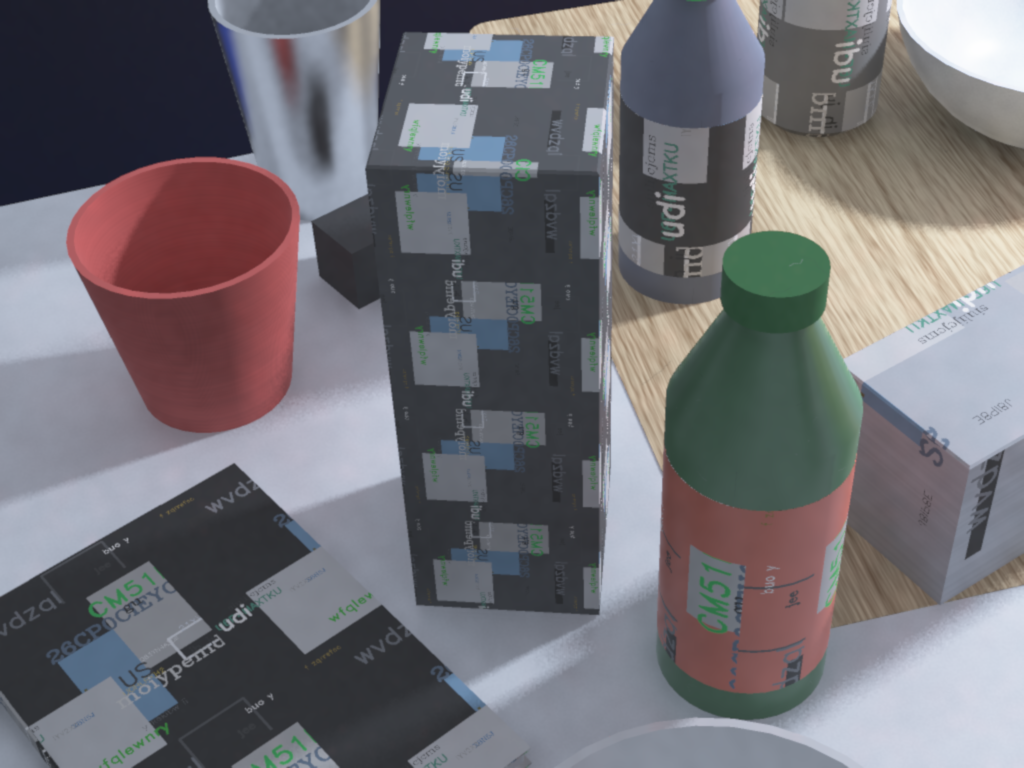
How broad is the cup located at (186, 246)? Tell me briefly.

About 8.1 centimeters.

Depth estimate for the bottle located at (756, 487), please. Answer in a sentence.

The camera is 47.6 centimeters from the bottle located at (756, 487).

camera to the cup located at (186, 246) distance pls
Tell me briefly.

Close to 68.3 centimeters.

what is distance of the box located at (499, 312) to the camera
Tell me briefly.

About 49.5 centimeters.

